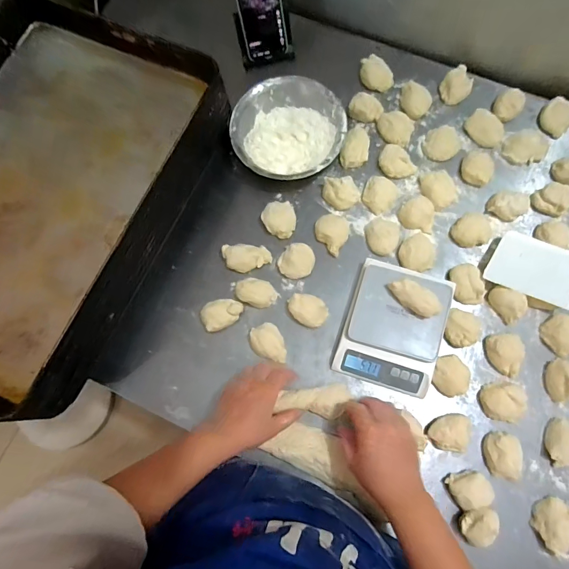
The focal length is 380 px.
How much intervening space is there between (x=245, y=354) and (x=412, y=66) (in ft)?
2.003

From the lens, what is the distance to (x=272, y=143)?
27.30 inches

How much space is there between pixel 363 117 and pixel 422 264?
292 mm

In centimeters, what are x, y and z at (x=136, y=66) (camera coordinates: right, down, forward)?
(-24.4, -35.8, 67.3)

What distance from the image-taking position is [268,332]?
59.1 cm

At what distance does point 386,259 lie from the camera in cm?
63.5

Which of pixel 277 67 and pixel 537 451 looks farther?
pixel 277 67

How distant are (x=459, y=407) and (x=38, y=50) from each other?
36.45 inches

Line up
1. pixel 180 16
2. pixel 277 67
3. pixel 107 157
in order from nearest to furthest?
pixel 107 157 → pixel 277 67 → pixel 180 16

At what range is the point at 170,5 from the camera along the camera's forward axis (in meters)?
0.915

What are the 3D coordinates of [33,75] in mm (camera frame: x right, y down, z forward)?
(-432, -357, 707)

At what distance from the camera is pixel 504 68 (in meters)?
0.720

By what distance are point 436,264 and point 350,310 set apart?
171 mm

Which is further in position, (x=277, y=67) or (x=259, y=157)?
(x=277, y=67)

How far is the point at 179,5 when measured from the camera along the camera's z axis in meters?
0.919

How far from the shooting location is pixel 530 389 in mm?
565

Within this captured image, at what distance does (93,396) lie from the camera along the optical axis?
53.99 inches

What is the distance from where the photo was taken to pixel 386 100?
0.724 meters

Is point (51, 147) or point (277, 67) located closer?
point (51, 147)

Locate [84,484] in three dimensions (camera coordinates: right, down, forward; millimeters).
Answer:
(-183, 185, 344)

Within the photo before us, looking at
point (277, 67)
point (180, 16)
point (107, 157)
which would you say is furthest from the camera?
point (180, 16)

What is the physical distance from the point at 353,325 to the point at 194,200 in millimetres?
352

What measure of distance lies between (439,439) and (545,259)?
1.050ft
